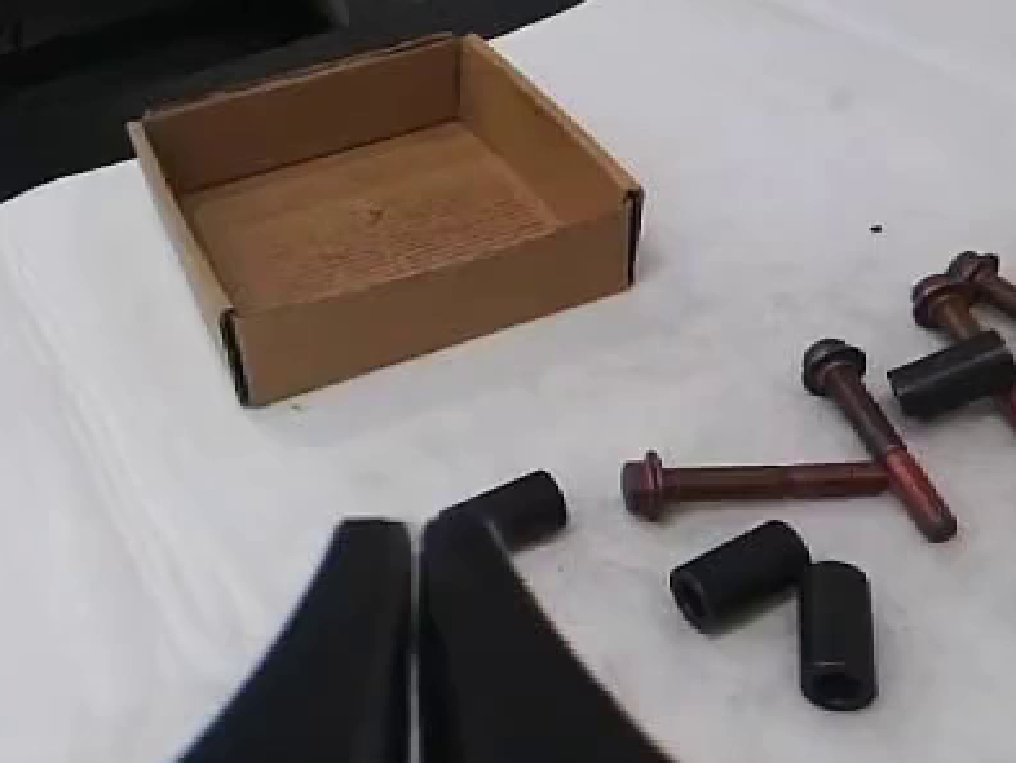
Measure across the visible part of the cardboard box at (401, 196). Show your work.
Actual size ≈ 15.4 cm
Opposite edges: (184, 266), (585, 137)
Apparent size = sqrt((585 - 184)^2 + (266 - 137)^2) = 421 px
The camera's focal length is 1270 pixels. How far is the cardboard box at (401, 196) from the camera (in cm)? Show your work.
Depth = focal length * actual size / apparent size = 1270 * 15.4 / 421 = 46.5 cm
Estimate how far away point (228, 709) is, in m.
0.08
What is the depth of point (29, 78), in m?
2.12
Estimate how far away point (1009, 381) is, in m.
0.38
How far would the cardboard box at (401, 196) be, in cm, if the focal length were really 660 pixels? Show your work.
Depth = focal length * actual size / apparent size = 660 * 15.4 / 421 = 24.1 cm
